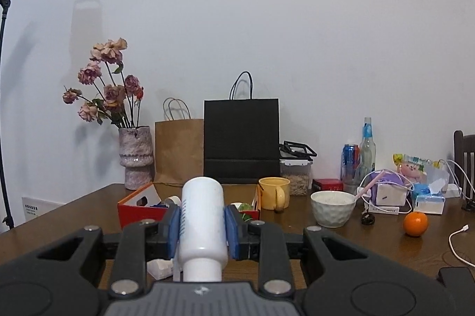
Input: To grasp the yellow mug, what opening width is needed? Give it in centimeters.
Output: 8.1
Input: I'm wondering how far the white bowl at [332, 207] is from the brown paper bag at [179, 139]. Give it in centimeters.
Output: 60.6
Input: Distance of the white cylindrical bottle from the lens? Give it in centimeters.
Output: 10.9
